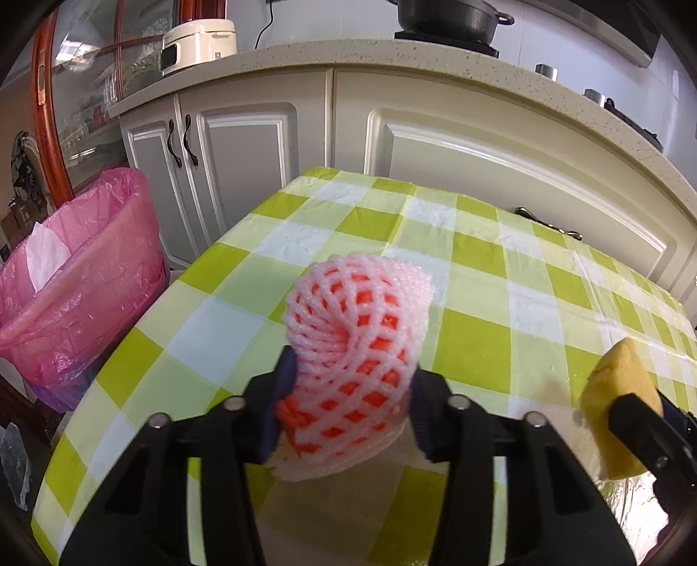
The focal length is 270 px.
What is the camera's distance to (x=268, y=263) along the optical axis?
0.217 metres

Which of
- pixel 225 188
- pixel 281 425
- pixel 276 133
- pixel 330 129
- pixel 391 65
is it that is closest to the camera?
pixel 281 425

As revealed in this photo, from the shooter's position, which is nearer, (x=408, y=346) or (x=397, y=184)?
(x=408, y=346)

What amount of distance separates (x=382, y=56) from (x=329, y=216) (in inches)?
8.92

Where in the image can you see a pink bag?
(82, 278)

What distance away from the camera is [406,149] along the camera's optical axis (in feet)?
1.147

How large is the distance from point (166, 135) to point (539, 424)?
2.547 ft

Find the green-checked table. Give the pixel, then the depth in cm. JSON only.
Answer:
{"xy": [474, 348], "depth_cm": 16.3}

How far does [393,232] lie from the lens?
0.833 ft

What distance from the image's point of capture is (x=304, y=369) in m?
0.105

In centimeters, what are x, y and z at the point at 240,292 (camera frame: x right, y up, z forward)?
(-8.1, -0.4, 19.3)

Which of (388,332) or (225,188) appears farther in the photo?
(225,188)

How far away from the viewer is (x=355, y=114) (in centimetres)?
33.9

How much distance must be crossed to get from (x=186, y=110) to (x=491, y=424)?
0.678 m

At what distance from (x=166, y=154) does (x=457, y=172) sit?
26.49 inches

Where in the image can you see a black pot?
[448, 17]

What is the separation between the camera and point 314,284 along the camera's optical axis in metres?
0.116

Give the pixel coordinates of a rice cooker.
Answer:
[198,42]

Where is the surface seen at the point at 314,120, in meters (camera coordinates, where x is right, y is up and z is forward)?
(-0.052, 0.262, 0.366)

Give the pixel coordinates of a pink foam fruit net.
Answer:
[357, 348]

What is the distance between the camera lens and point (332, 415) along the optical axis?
0.088 m

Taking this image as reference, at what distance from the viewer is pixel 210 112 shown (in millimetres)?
407
